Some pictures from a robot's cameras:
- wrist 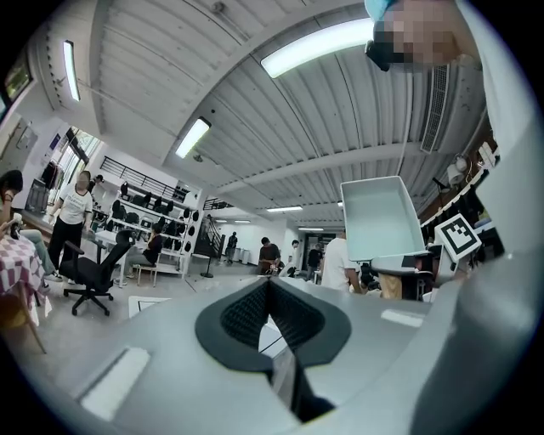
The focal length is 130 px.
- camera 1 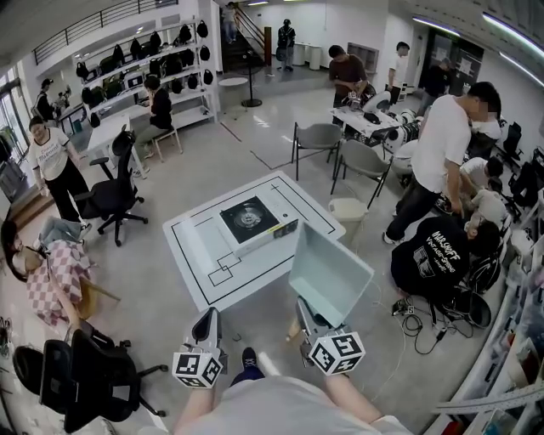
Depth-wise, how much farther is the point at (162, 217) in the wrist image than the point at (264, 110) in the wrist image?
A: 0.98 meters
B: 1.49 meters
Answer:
A: 0.98 meters
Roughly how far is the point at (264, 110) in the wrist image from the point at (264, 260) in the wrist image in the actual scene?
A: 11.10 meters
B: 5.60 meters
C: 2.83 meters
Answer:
C: 2.83 meters
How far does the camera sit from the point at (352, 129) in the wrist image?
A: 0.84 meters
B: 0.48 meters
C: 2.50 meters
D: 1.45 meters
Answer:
D: 1.45 meters
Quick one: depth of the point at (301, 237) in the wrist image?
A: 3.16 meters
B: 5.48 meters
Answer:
B: 5.48 meters
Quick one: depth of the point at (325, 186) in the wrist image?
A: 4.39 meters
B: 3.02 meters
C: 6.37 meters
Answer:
B: 3.02 meters
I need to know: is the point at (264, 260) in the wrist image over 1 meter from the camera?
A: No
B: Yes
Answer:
B: Yes
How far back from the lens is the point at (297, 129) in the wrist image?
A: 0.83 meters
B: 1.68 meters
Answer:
B: 1.68 meters
